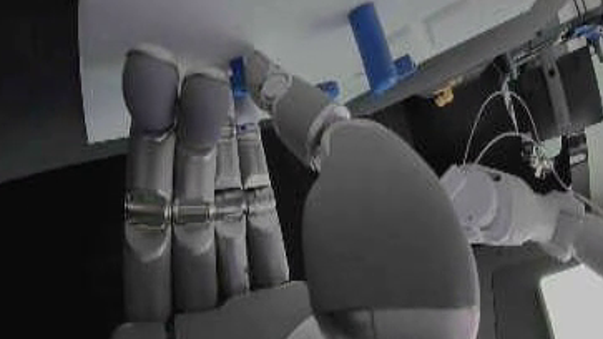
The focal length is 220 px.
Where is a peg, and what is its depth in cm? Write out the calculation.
Pixel: (372, 32)
Endpoints: (359, 6), (385, 88)
Span in the image = √((385 − 359)² + (88 − 6)²) = 86 px
Actual span ≈ 4.3 cm
Distance from the camera = focal length × actual span / span in the image = 220 × 4.3 / 86 = 11.0 cm
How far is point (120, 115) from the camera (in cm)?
13.9
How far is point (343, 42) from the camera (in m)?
0.168
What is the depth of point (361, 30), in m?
0.113
